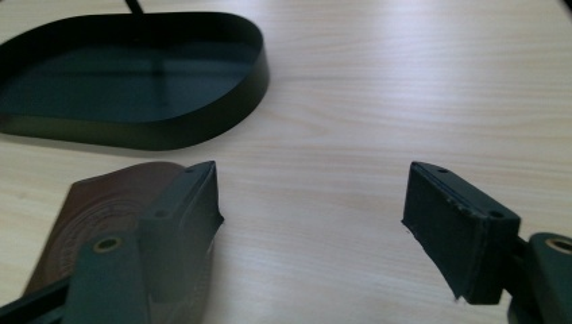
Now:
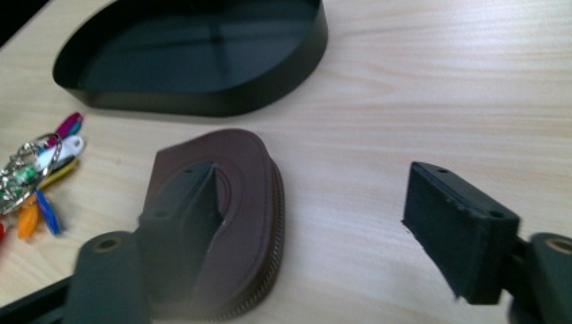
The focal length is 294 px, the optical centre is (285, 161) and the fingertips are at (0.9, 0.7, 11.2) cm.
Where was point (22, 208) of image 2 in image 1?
out of view
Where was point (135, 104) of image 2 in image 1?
[55, 132]
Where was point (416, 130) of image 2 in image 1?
[348, 171]
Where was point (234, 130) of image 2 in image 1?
[166, 163]
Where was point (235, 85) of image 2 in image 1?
[173, 117]
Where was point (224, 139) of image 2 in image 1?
[154, 172]
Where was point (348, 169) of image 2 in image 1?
[282, 208]
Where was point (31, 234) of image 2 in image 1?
out of view
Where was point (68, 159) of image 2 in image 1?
out of view
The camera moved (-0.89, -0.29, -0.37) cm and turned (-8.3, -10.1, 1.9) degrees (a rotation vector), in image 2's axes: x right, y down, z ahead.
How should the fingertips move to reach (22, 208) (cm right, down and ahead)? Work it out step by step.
Same point in image 1: out of view, so can't triangulate
Depth by eye ≈ 23.6 cm
Right of the camera ≈ -21.3 cm
Down from the camera ≈ 3.8 cm
Offset = (right, down, depth) − fingertips = (-21.3, 3.8, 23.6) − (0.9, 0.7, 11.2) = (-22.2, 3.1, 12.4) cm
Would the fingertips close on that exact spot? no
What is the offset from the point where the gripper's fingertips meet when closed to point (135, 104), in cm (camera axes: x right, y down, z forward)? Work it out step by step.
Same point in image 1: (55, 132)
Lens distortion: small, but the point shifts too little to triangulate reliably
Depth by eye ≈ 25.7 cm
Right of the camera = (x − centre x) × depth / focal length = (135 − 285) × 25.7 / 294 = -13.1 cm
Down from the camera = (y − centre y) × depth / focal length = (104 − 161) × 25.7 / 294 = -5.0 cm
Offset = (right, down, depth) − fingertips = (-13.1, -5.0, 25.7) − (0.9, 0.7, 11.2) = (-14.0, -5.7, 14.5) cm
Would the fingertips close on that exact spot? no
